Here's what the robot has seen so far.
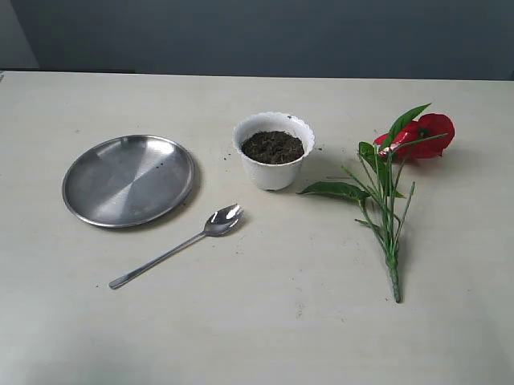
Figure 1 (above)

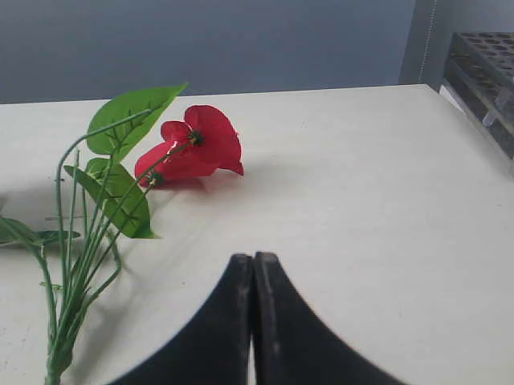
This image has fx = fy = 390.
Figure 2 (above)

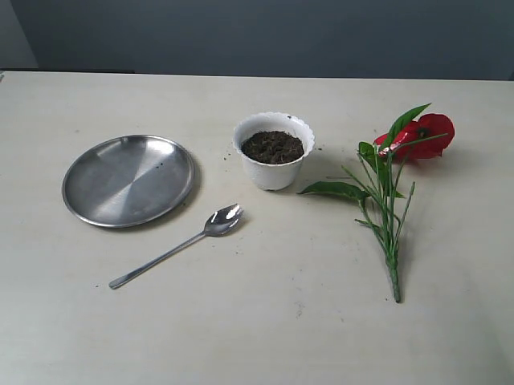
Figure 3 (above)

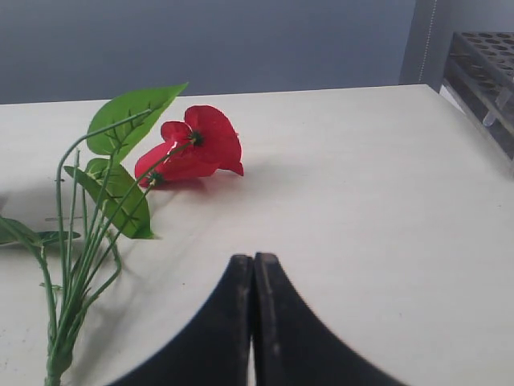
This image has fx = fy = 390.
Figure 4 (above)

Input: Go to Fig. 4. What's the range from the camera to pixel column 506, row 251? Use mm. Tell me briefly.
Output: Around 356 mm.
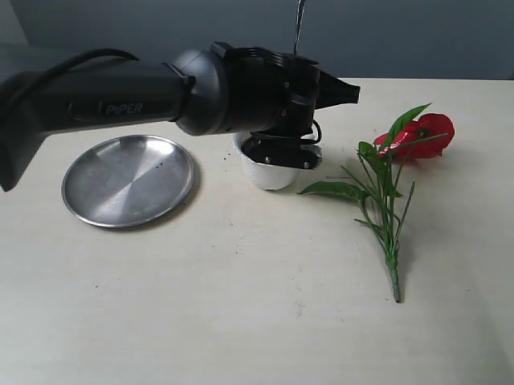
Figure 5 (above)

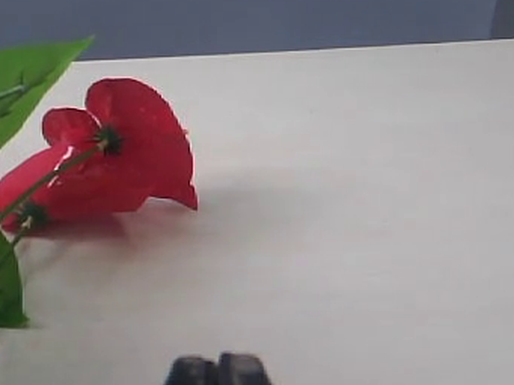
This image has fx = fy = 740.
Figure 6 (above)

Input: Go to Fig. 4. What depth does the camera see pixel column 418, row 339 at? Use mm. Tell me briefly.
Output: Somewhere near 286 mm.
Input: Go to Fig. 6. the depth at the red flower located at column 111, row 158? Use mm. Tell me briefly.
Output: I'd say 412 mm.
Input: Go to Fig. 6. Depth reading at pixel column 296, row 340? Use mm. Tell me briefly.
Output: 366 mm, roughly.
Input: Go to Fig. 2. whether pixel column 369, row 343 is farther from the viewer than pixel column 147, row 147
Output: no
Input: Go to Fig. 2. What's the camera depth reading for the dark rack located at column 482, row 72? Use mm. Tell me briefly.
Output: It's roughly 520 mm from the lens.
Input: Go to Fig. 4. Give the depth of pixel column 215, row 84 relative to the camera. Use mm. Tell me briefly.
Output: 1010 mm.
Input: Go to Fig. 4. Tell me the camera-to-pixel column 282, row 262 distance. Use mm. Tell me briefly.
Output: Maybe 348 mm.
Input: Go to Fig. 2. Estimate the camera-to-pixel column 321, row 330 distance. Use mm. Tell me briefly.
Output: Looks like 76 mm.
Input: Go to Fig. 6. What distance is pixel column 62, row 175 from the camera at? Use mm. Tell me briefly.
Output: Its depth is about 410 mm.
